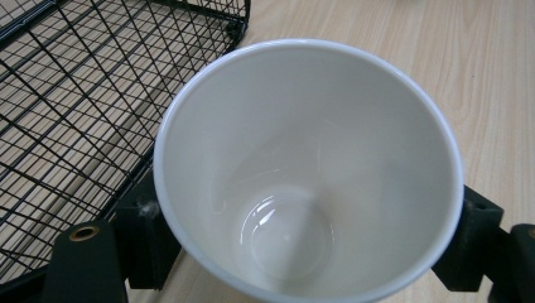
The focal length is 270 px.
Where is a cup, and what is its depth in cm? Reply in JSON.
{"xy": [303, 171], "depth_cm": 11.5}
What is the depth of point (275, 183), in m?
0.124
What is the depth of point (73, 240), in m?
0.059
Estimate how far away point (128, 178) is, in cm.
16.4
